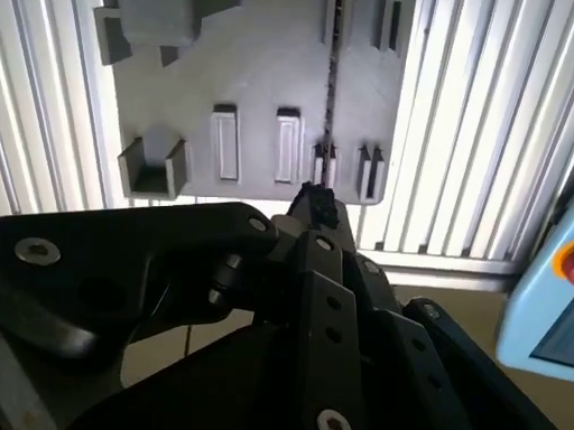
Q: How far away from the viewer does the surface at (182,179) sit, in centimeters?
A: 34.4 cm
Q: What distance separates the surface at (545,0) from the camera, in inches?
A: 11.6 in
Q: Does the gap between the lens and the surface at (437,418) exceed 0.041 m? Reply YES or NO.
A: YES
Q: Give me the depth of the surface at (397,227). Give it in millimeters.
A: 382 mm
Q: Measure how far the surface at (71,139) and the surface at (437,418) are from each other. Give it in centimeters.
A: 35.8 cm
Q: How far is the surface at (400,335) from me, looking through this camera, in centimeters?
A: 9.0 cm
